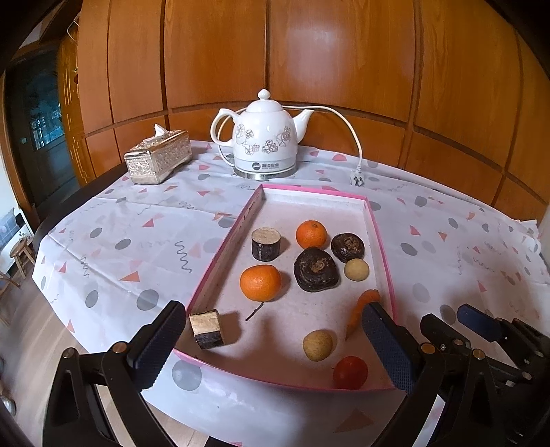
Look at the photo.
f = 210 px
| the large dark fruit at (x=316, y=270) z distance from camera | 21.2 centimetres. |
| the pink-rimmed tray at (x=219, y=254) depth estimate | 22.9 centimetres. |
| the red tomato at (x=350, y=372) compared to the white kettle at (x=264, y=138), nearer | The red tomato. |
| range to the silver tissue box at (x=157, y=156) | 42.5 centimetres. |
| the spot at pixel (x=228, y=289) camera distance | 22.0 centimetres. |
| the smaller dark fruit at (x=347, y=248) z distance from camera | 24.2 centimetres. |
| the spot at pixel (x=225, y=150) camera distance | 52.6 centimetres. |
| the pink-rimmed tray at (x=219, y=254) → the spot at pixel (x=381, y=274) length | 18.5 centimetres. |
